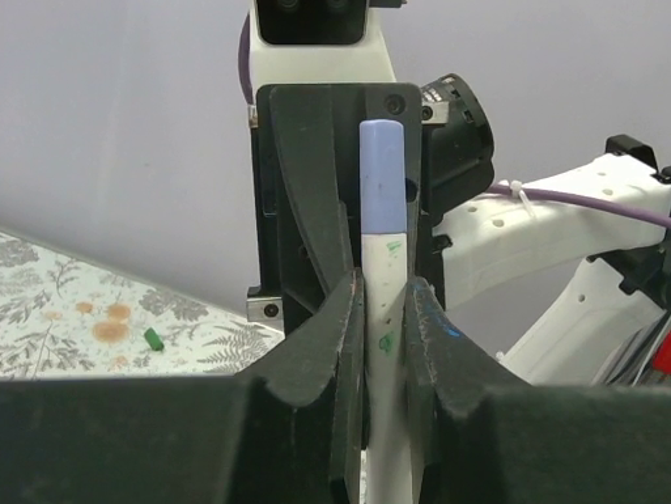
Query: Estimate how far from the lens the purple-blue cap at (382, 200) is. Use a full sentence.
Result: The depth of the purple-blue cap at (382, 200) is 13.7 cm.
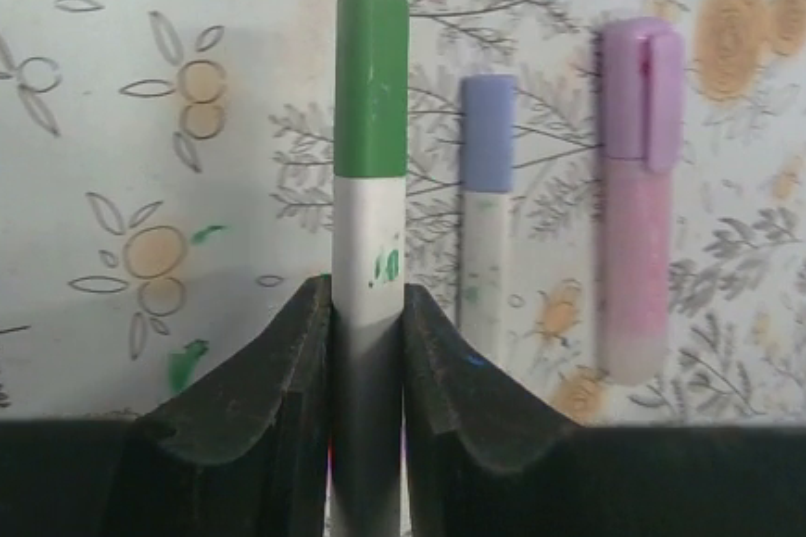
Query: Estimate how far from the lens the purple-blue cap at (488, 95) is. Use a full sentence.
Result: The depth of the purple-blue cap at (488, 95) is 18.8 cm.
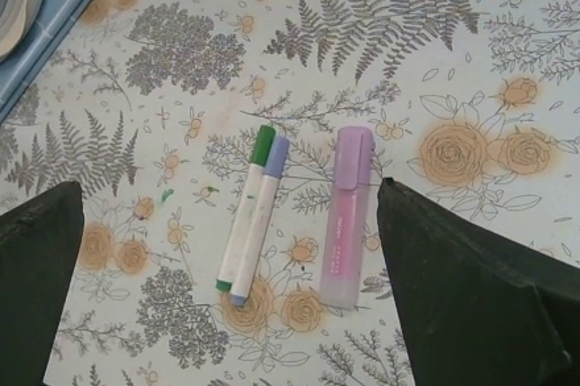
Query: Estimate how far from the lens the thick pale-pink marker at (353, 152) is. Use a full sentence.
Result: The depth of the thick pale-pink marker at (353, 152) is 34.1 cm.
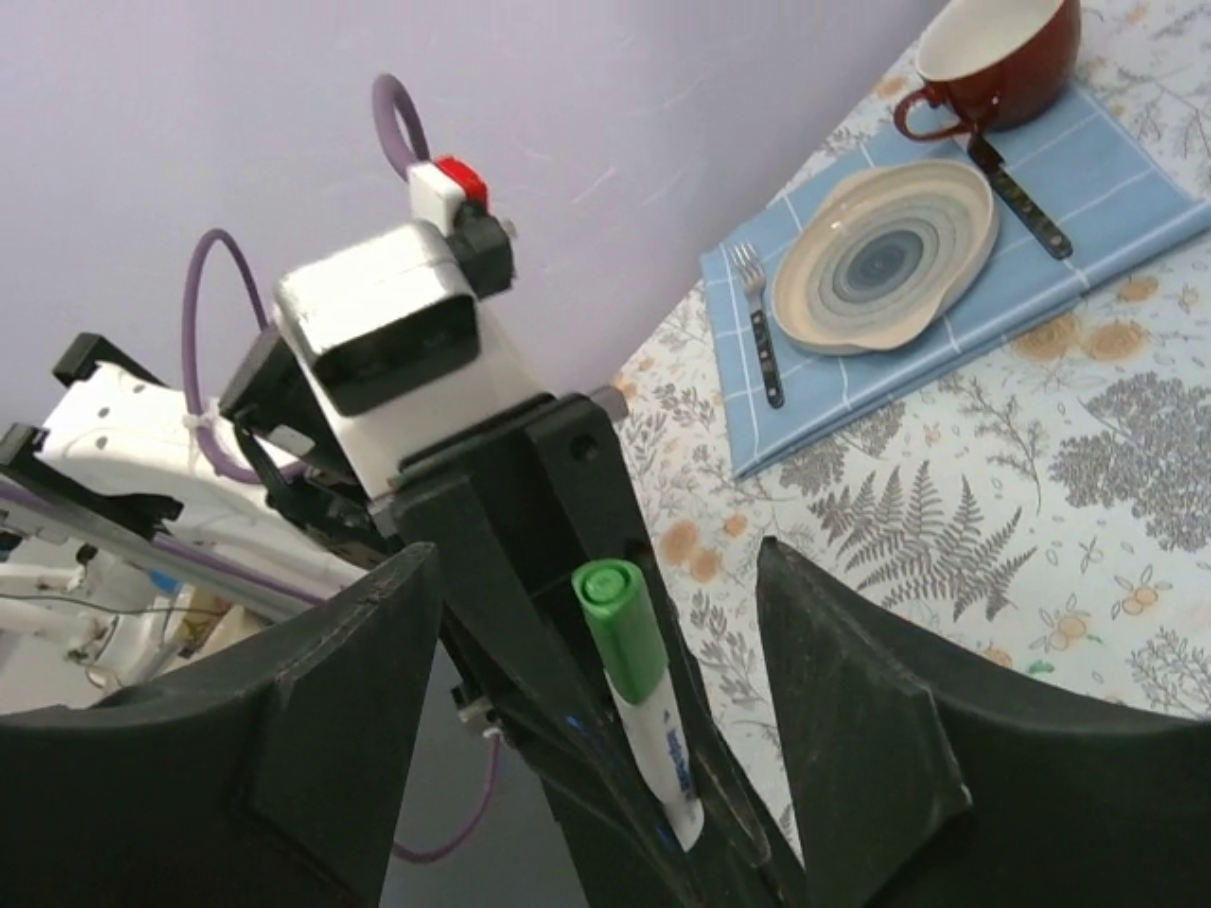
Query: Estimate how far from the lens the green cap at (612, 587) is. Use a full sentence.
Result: The depth of the green cap at (612, 587) is 12.9 cm.
